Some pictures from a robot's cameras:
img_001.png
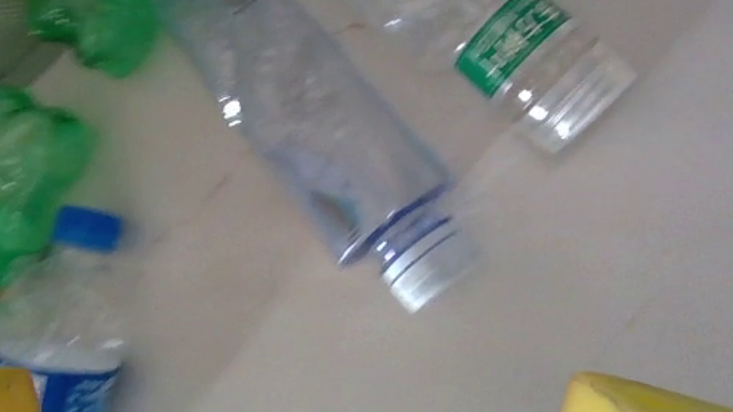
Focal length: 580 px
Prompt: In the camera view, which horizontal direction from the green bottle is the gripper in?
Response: Right

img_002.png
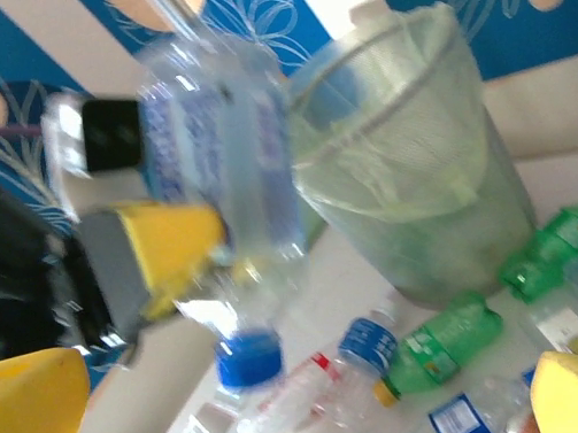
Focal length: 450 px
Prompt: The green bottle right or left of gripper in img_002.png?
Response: Right

